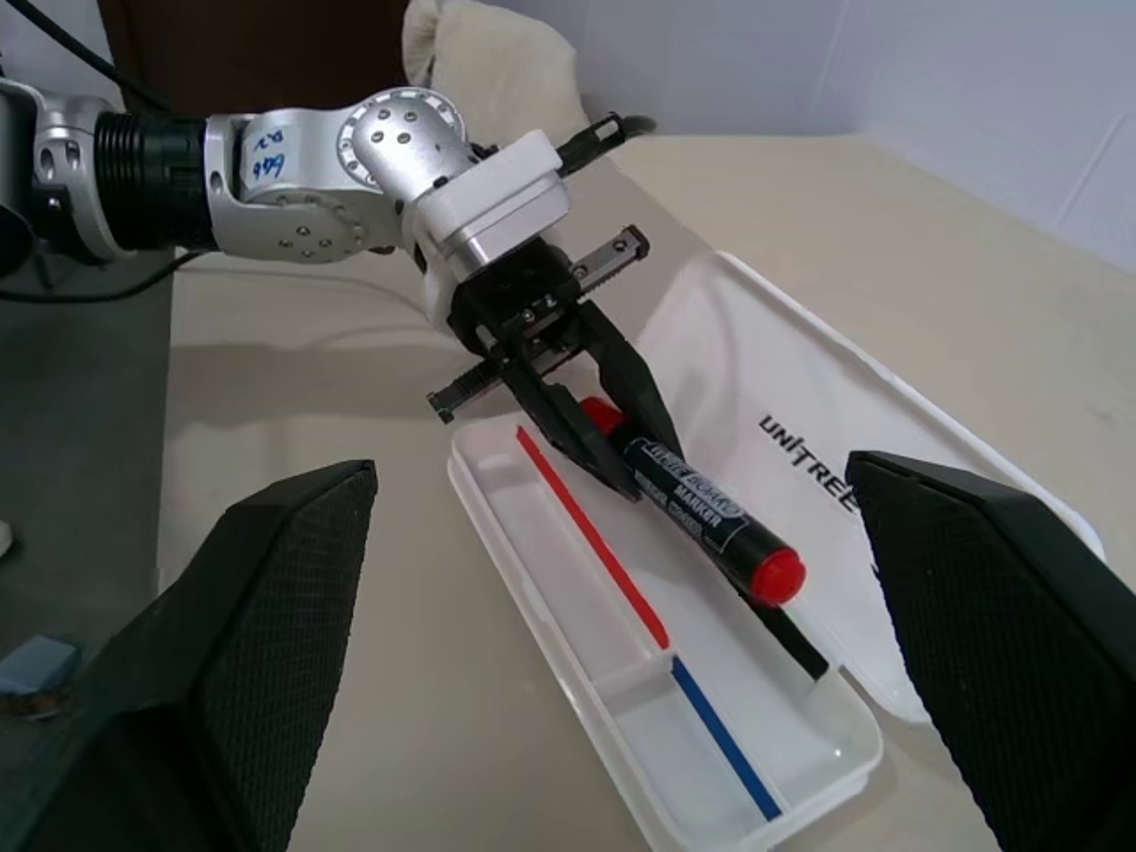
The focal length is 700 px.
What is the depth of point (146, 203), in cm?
28.9
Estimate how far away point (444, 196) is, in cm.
24.4
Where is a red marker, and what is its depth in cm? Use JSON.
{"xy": [758, 563], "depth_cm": 21.6}
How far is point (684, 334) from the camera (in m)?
0.316
